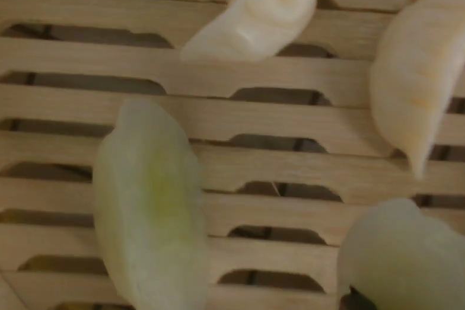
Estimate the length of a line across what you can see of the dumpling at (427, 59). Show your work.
Real size ≈ 2.4 cm
Endpoints: (384, 34), (458, 77)
Size in the image = √((458 − 384)² + (77 − 34)²) = 86 px
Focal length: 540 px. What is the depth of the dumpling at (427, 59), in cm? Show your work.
Depth = focal length × real size / size in the image = 540 × 2.4 / 86 = 15.1 cm
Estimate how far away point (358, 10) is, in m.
0.162
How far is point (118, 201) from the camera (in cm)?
14.0
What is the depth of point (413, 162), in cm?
15.6
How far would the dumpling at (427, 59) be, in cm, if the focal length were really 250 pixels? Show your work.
Depth = focal length × real size / size in the image = 250 × 2.4 / 86 = 7.0 cm
